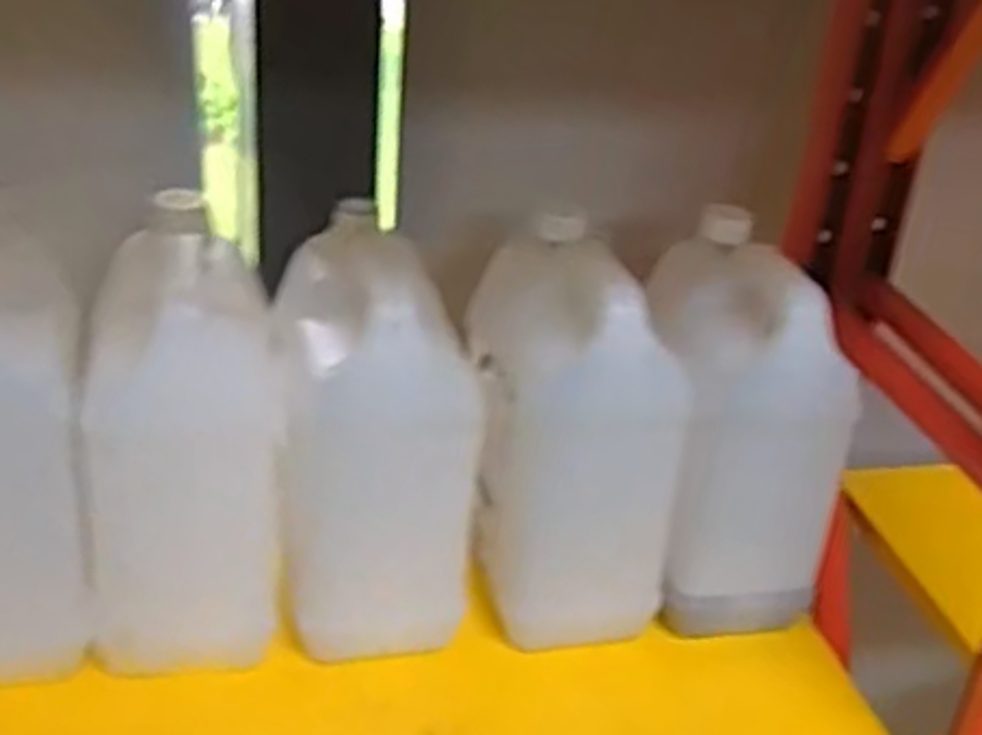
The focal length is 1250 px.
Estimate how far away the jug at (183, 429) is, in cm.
87.3
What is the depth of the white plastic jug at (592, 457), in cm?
93.6
